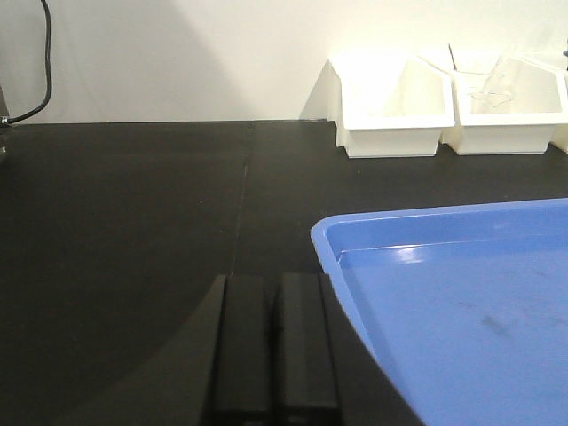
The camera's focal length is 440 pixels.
Distance of the spot at pixel <84, 13> from the lens? Answer: 742 millimetres
At what distance from the camera does the spot at pixel <490, 173> appear? Answer: 593 millimetres
Depth to the spot at pixel <136, 303>, please. Answer: 372 millimetres
I'd like to know the distance between the spot at pixel <395, 370> and the spot at pixel <485, 312>. Answer: 99 millimetres
I'm trying to figure out how much farther back the spot at pixel <424, 43> is than the spot at pixel <485, 312>. Any idea? Answer: 432 millimetres
Guess how far the spot at pixel <195, 280> is from the lens. Answer: 397 millimetres
